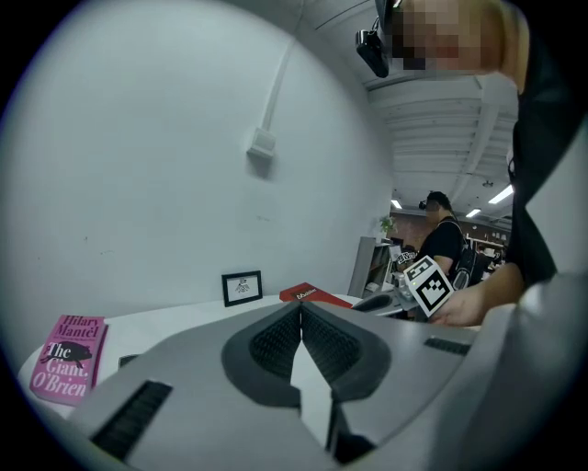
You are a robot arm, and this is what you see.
**Question:** camera to the point at (290, 296) distance pls
Give it in millimetres.
**Answer:** 518 mm.

**Question:** So which is further, the point at (300, 245) or the point at (328, 264)?
**Answer:** The point at (328, 264).

**Question:** Has the point at (292, 227) got more than 1000 mm of space between it and the camera? (Y/N)
**Answer:** N.

**Question:** Can you tell if the point at (324, 143) is more than 1000 mm away from the camera? (Y/N)
**Answer:** N.

**Question:** What is the depth value of the point at (369, 162)? Give it in millimetres.
**Answer:** 1075 mm.

**Question:** What's the spatial distance between the point at (324, 143) and the point at (292, 227)? Give it in millimetres.
**Answer:** 501 mm.

